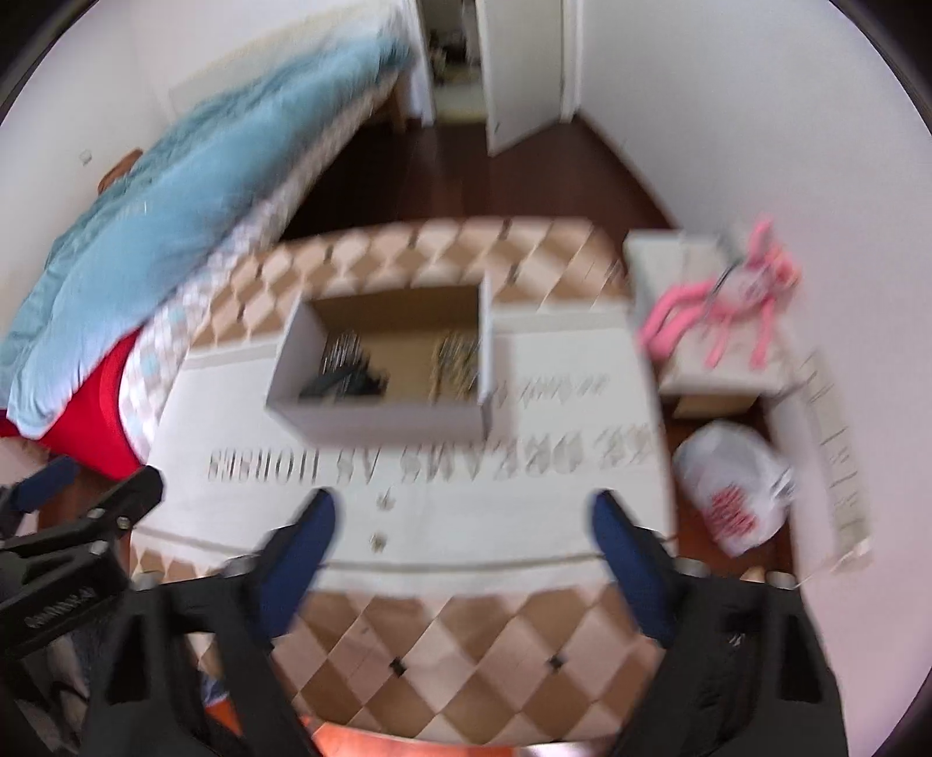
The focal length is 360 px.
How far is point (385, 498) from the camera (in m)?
0.28
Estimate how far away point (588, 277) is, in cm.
38.3
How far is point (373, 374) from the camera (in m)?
0.32
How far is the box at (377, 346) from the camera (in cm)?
32.9
